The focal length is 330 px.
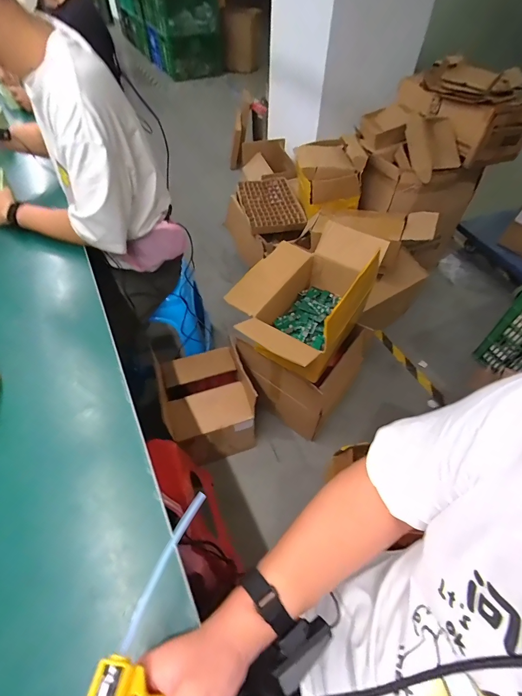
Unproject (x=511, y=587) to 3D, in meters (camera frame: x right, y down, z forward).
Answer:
(0.169, 0.161, 0.221)

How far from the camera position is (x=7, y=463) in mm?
640

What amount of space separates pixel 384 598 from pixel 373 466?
0.571ft

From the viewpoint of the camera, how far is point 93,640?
563 millimetres

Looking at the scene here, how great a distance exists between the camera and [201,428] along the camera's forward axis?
1018mm

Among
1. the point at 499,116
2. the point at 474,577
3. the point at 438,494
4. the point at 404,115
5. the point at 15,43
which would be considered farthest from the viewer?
the point at 404,115

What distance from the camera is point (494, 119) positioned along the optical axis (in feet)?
4.004

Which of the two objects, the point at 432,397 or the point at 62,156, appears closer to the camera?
the point at 62,156

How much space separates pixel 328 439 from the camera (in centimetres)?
123.5

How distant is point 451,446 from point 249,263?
174.3 cm

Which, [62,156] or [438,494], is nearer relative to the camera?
[438,494]

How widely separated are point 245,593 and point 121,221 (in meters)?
0.789

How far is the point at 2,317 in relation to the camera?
69.0cm

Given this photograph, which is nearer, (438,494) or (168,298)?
(438,494)

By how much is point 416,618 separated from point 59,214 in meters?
0.996

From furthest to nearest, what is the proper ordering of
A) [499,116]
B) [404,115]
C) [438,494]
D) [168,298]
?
[404,115], [499,116], [168,298], [438,494]

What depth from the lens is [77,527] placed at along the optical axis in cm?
66.9

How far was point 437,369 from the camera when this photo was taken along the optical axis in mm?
1484

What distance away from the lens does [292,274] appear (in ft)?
3.543

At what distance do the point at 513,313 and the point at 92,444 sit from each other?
150.0 centimetres

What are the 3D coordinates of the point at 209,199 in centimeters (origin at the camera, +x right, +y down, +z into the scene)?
(-32.9, -95.2, 211.3)

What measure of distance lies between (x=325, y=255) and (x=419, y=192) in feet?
2.348

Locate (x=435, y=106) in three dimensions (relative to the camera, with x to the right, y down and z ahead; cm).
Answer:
(72.6, -100.6, 137.1)
